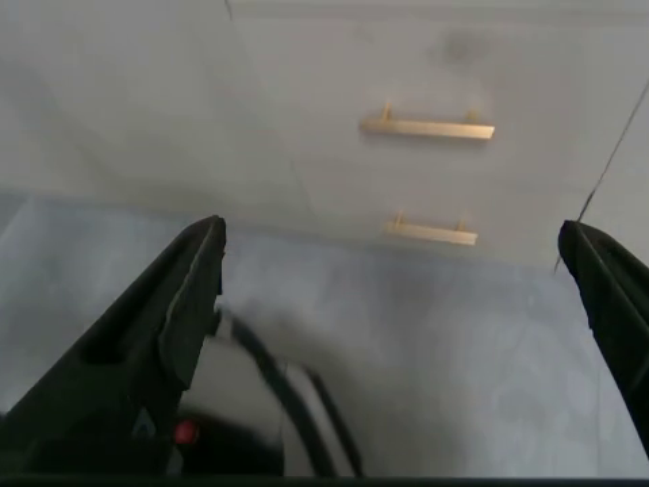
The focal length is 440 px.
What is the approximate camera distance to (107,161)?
766mm

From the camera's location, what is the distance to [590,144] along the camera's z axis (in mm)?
435

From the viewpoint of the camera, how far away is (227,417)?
571mm

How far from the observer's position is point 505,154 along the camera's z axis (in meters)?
0.49

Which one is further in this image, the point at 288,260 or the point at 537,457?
the point at 288,260

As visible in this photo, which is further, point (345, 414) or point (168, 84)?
point (345, 414)

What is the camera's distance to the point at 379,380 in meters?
0.75

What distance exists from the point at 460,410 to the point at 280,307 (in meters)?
0.37

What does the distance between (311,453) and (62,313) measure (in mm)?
696

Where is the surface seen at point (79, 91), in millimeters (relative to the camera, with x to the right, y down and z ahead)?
(-324, -202, 612)

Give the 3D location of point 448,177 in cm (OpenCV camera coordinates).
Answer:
(15.8, -8.4, 55.3)

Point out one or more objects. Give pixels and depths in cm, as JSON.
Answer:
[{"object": "grey floor", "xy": [475, 353], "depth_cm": 74.3}, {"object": "drawers", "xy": [475, 81], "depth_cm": 41.3}]

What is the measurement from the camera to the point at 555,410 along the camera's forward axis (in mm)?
675

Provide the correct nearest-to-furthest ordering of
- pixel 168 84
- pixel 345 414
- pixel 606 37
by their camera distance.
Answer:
pixel 606 37 < pixel 168 84 < pixel 345 414

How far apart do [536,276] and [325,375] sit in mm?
424

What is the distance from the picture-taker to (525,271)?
0.79m

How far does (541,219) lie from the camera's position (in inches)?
22.46

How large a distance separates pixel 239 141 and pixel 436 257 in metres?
0.43
